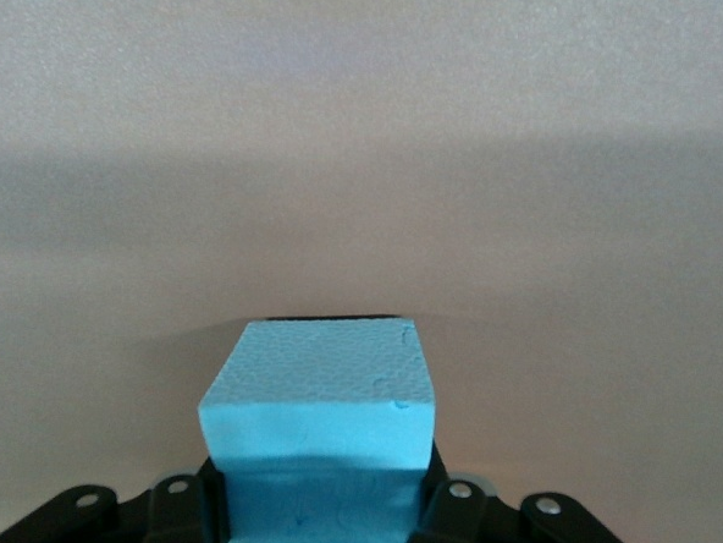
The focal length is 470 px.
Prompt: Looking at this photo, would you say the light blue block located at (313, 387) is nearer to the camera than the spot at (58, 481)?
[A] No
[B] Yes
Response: B

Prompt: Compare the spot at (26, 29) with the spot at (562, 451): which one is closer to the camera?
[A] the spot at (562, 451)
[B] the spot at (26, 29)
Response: B

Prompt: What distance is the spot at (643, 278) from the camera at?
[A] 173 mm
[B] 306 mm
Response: A

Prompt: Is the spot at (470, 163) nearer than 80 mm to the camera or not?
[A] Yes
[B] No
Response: B

